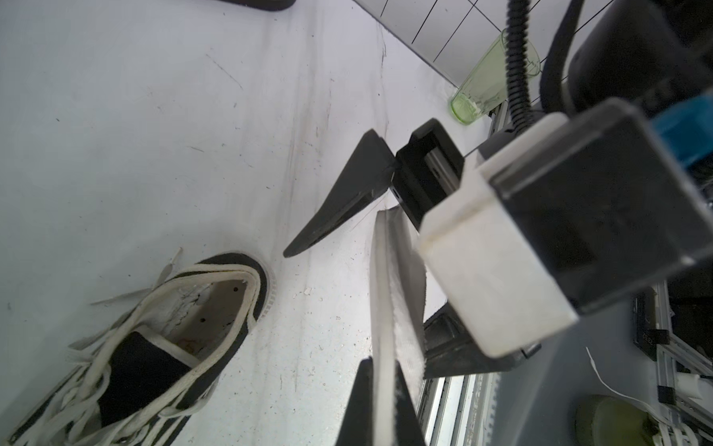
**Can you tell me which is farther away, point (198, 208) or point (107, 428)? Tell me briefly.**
Point (198, 208) is the more distant one.

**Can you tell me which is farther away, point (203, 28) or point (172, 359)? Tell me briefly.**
Point (203, 28) is the more distant one.

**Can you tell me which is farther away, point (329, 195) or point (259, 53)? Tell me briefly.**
Point (259, 53) is the more distant one.

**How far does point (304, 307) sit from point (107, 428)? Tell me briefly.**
I get 168 mm.

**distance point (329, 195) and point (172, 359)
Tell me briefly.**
191 mm

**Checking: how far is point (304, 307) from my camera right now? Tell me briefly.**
Roughly 316 mm from the viewpoint.

